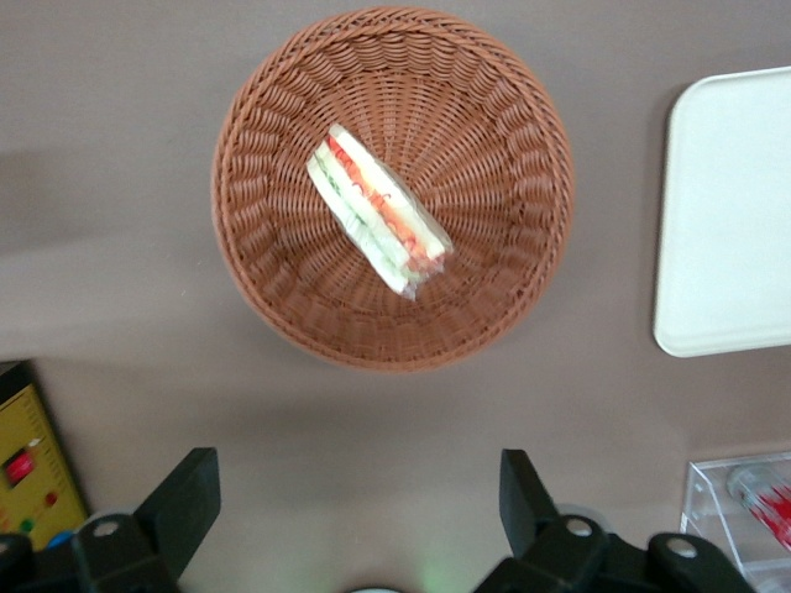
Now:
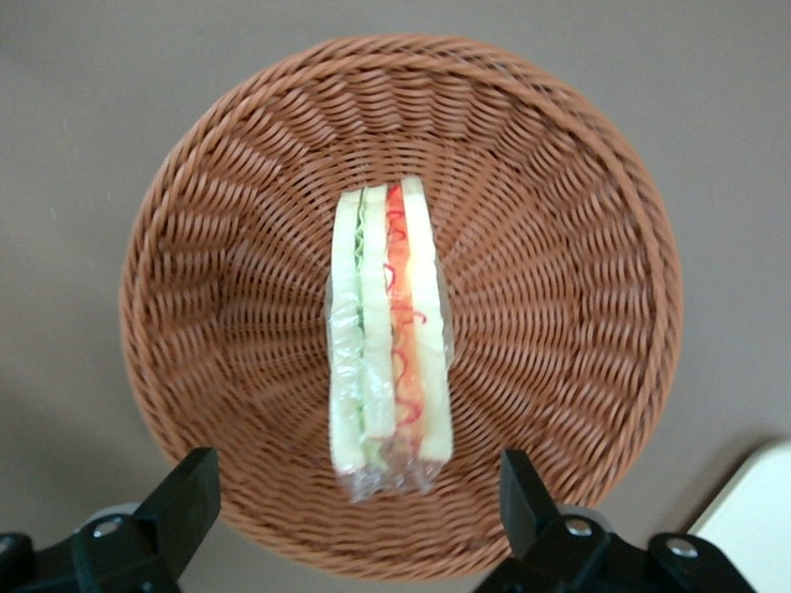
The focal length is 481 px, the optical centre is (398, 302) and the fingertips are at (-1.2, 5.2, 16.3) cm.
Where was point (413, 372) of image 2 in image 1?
[399, 224]
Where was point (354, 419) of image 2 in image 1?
[388, 264]
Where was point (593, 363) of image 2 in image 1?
[526, 186]
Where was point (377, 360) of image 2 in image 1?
[380, 231]
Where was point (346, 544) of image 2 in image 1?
[431, 346]
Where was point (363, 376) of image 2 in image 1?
[379, 243]
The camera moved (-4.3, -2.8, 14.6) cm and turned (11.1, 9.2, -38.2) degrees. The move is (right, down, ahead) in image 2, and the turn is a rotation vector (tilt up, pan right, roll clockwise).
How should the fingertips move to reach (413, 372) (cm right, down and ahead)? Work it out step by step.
Same point in image 1: (399, 224)
Lens distortion: small
Corrected for the turn = (399, 224) rotated by (-11.1, -9.2, 38.2) degrees = (345, 303)
Parallax in y = 303 − 372 = -69 px
Pixels from centre = 303 − 302 = 1 px
Depth = (focal length × move down − pixels from centre × move ahead) / parallax = (481 × (-2.8) − 1 × 14.6) / (-69) = (-1346.8 − 14.6) / (-69) = -1361.4 / (-69) = 19.7 cm
Right of the camera = (x − centre x) × depth / focal length = (413 − 398) × 19.7 / 481 = 0.6 cm
Down from the camera = (y − centre y) × depth / focal length = (372 − 302) × 19.7 / 481 = 2.9 cm
Offset = (right, down, depth) − fingertips = (0.6, 2.9, 19.7) − (-1.2, 5.2, 16.3) = (1.8, -2.3, 3.4) cm
Between the fingers? no
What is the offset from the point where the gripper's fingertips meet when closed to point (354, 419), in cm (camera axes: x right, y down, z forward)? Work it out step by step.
Same point in image 1: (388, 264)
Lens distortion: small
Corrected for the turn = (388, 264) rotated by (-11.1, -9.2, 38.2) degrees = (311, 328)
Parallax in y = 328 − 419 = -91 px
Pixels from centre = 328 − 302 = 26 px
Depth = (focal length × move down − pixels from centre × move ahead) / parallax = (481 × (-2.8) − 26 × 14.6) / (-91) = (-1346.8 − 379.6) / (-91) = -1726.4 / (-91) = 19.0 cm
Right of the camera = (x − centre x) × depth / focal length = (354 − 398) × 19.0 / 481 = -1.7 cm
Down from the camera = (y − centre y) × depth / focal length = (419 − 302) × 19.0 / 481 = 4.6 cm
Offset = (right, down, depth) − fingertips = (-1.7, 4.6, 19.0) − (-1.2, 5.2, 16.3) = (-0.5, -0.6, 2.7) cm
Between the fingers? no
